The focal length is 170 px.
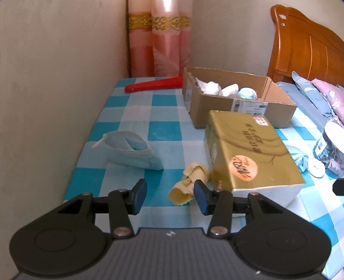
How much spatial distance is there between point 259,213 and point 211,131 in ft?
0.490

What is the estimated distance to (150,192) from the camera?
0.616 ft

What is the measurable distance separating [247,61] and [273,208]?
1259 mm

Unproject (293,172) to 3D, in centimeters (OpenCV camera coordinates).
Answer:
(12.9, 3.4, 13.7)

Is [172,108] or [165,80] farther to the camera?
[165,80]

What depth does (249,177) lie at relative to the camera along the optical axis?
13.4cm

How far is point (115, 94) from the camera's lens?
38.4cm

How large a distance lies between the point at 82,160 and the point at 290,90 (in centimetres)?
112.7

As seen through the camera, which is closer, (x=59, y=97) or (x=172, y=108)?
(x=59, y=97)

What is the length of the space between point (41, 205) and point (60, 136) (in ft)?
0.298

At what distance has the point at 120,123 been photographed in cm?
29.2

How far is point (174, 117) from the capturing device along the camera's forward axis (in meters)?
0.309

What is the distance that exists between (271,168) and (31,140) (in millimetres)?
242

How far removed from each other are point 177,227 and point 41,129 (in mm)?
180

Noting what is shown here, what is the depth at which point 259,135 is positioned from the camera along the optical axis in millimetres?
180

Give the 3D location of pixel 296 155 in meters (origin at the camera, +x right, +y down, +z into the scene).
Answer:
(0.191, 0.022, 0.198)

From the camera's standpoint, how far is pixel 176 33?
1.444 feet

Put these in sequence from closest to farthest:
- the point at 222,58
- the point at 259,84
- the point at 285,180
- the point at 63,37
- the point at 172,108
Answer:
the point at 285,180
the point at 63,37
the point at 172,108
the point at 259,84
the point at 222,58

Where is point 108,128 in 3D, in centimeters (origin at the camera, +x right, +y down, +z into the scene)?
(-11.4, -2.1, 28.0)

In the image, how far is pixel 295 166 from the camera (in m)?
0.143

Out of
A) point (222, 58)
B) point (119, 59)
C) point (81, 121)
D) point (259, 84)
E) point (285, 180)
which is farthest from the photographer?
point (222, 58)

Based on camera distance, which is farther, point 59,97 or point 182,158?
point 182,158

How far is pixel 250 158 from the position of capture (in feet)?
0.496
